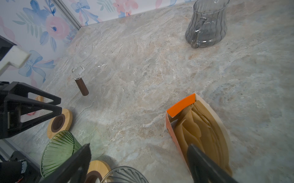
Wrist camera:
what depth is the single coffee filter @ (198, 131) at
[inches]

Around 5.5 in.

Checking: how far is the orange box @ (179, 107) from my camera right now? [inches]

The camera is 6.3 in from the orange box @ (179, 107).

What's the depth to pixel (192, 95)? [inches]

Roughly 6.3 in.

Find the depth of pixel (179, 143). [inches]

Maybe 5.6 in.

